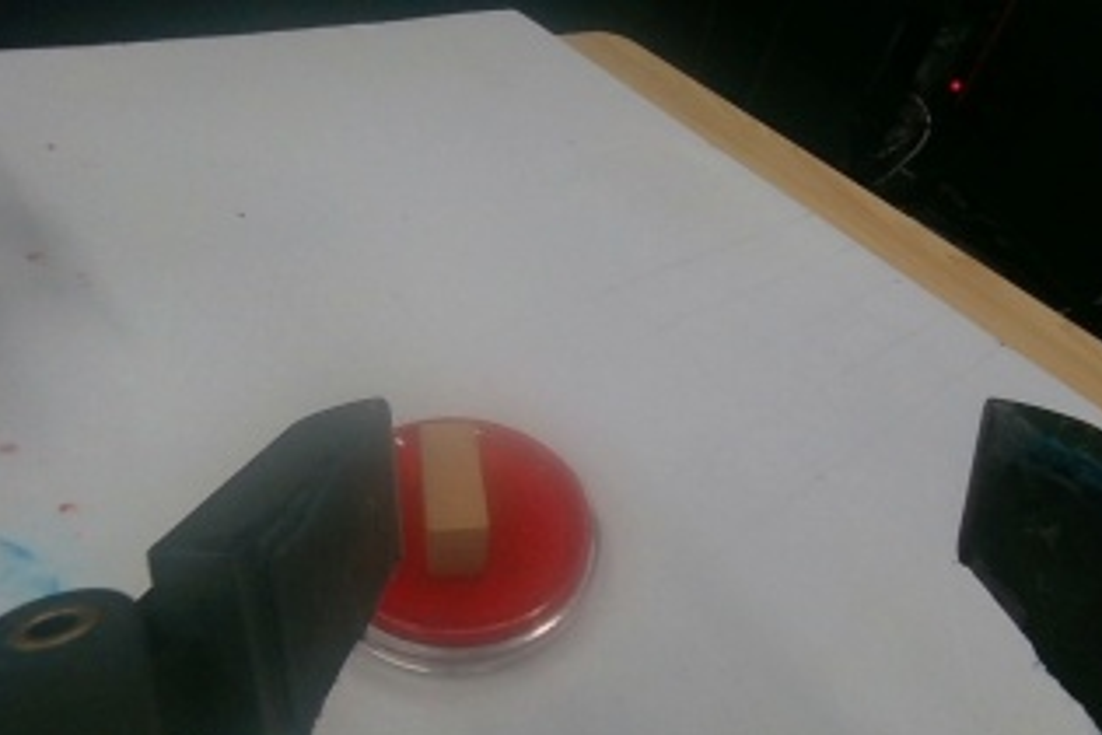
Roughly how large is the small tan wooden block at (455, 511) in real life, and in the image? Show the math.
Physical span ≈ 4.0 cm
Edges: (450, 423), (460, 577)
Span in pixels = √((460 − 450)² + (577 − 423)²) = 154 px
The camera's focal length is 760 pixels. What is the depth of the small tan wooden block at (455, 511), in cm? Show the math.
Depth = focal length × physical span ÷ span in pixels = 760 × 4.0 ÷ 154 = 19.7 cm
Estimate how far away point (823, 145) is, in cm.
167.1
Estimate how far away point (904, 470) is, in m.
0.287
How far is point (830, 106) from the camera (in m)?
1.616
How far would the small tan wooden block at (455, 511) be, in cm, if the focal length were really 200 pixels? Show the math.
Depth = focal length × physical span ÷ span in pixels = 200 × 4.0 ÷ 154 = 5.2 cm
